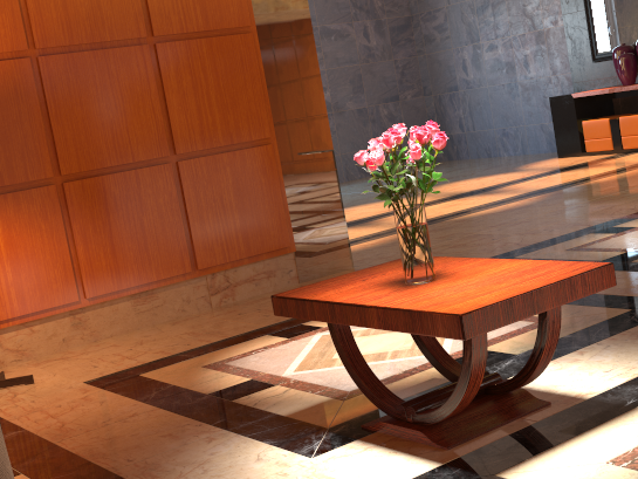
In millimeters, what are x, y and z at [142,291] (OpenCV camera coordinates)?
(-1165, 339, 6973)

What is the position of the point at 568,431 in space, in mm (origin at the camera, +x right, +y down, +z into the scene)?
(860, 662, 3549)

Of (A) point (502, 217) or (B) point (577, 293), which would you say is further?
(A) point (502, 217)

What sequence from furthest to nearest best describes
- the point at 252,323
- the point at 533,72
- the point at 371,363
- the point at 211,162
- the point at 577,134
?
1. the point at 533,72
2. the point at 577,134
3. the point at 211,162
4. the point at 252,323
5. the point at 371,363

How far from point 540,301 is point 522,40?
12.8m

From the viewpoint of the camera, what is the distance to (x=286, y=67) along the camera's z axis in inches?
298

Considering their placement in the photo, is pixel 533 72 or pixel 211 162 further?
pixel 533 72

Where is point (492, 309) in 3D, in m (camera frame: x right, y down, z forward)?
(0.55, 0.22, 3.27)

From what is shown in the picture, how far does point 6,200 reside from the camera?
6.47 meters

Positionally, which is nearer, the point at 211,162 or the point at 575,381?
the point at 575,381

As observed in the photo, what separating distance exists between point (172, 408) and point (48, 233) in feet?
7.22

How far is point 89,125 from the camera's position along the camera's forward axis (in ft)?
22.1

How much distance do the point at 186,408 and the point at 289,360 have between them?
73 centimetres

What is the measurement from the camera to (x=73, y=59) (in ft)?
21.9

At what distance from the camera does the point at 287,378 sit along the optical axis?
4977 millimetres

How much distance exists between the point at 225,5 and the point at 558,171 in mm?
6394

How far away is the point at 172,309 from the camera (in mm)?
7127

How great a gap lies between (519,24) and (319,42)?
3.22 meters

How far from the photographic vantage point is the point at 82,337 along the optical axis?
22.3 feet

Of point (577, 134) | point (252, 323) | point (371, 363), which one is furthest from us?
point (577, 134)

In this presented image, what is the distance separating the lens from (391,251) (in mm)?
8440

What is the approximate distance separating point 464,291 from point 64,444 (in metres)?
2.01

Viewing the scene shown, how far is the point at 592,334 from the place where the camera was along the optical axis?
4744mm
